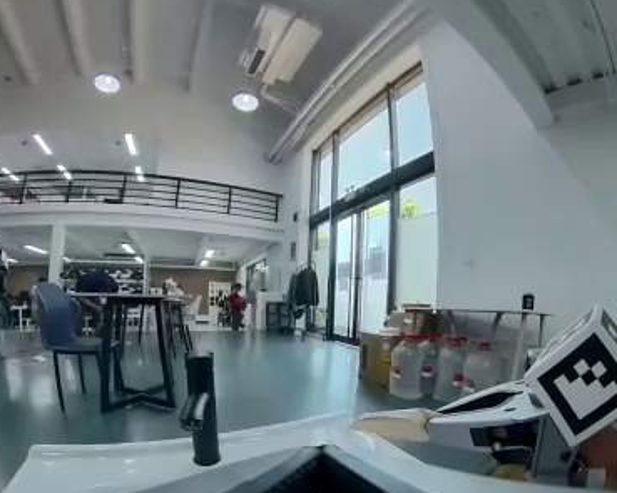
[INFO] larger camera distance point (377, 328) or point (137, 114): Point (137, 114).
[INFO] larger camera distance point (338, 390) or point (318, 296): Point (318, 296).
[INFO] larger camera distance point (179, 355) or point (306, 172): Point (306, 172).
